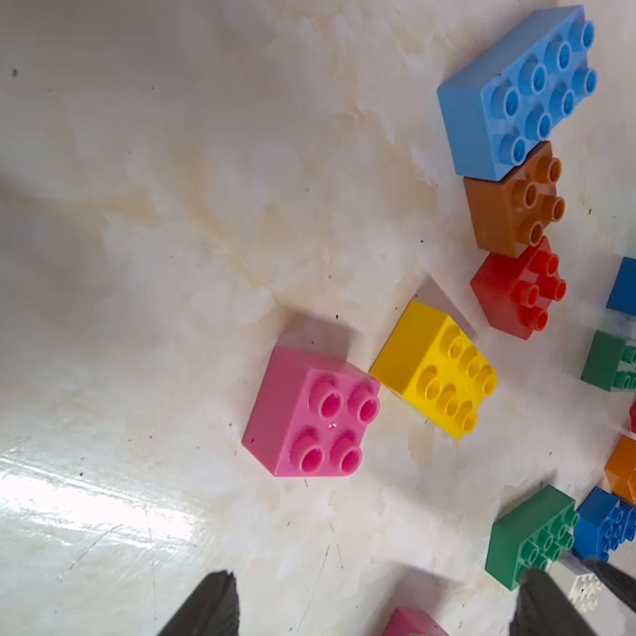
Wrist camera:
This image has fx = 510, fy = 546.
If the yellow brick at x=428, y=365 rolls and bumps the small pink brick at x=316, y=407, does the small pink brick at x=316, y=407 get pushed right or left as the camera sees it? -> Left
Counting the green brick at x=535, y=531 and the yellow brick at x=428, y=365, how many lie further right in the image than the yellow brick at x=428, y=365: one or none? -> One
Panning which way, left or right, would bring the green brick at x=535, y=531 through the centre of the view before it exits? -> Right
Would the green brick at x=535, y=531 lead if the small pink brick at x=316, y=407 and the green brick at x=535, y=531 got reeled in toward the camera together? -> No
